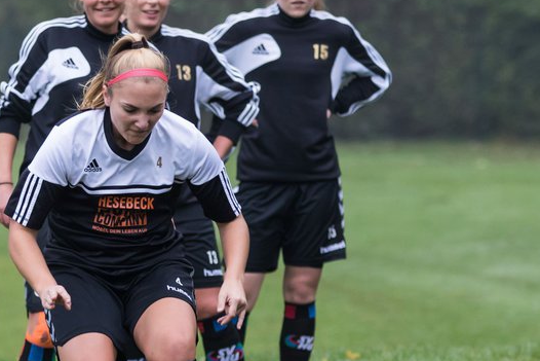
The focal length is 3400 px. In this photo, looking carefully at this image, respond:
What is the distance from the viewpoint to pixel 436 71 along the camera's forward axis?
235 ft

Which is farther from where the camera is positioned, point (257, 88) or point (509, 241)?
point (509, 241)

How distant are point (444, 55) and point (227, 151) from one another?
56302mm

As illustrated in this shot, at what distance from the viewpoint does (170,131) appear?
1158 centimetres

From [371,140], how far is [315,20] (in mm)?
56032

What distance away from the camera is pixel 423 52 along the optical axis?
71791 mm

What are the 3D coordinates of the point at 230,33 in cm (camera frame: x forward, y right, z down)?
(1642, -19, -71)

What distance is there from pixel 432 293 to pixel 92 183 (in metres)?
23.7

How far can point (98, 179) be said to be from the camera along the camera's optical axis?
11.5 meters

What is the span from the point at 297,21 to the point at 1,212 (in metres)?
3.47

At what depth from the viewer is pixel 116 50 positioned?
11.4 metres

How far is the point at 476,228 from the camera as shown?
44.9 meters

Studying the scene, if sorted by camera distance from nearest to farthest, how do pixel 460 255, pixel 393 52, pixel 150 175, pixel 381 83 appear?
pixel 150 175 < pixel 381 83 < pixel 460 255 < pixel 393 52

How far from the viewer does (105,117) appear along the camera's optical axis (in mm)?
11401

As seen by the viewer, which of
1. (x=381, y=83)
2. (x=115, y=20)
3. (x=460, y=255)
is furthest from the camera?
(x=460, y=255)

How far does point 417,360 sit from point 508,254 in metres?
19.2

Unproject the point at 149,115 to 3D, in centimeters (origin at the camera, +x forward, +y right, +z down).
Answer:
(1106, -39, -21)

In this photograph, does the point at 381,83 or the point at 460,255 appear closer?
the point at 381,83

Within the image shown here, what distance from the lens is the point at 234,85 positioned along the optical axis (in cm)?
1538

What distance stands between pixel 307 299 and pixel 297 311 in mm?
88

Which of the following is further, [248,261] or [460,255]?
[460,255]

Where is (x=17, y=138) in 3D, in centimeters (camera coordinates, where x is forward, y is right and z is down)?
(1555, -116, -19)

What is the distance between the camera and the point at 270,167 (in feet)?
53.4
